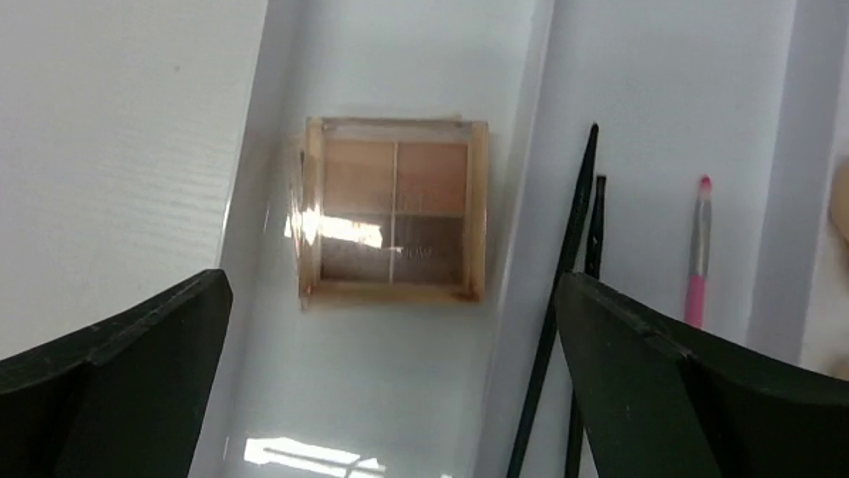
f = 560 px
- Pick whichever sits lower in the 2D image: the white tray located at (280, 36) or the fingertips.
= the fingertips
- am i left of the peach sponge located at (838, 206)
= yes
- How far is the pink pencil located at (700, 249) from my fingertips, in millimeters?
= 136
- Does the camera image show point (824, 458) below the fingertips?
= yes
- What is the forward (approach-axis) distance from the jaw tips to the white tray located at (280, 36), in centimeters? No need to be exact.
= 11
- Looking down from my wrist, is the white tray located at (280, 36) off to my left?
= yes
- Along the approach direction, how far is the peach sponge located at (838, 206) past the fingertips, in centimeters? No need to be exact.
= 5
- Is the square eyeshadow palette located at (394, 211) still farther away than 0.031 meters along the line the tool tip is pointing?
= yes
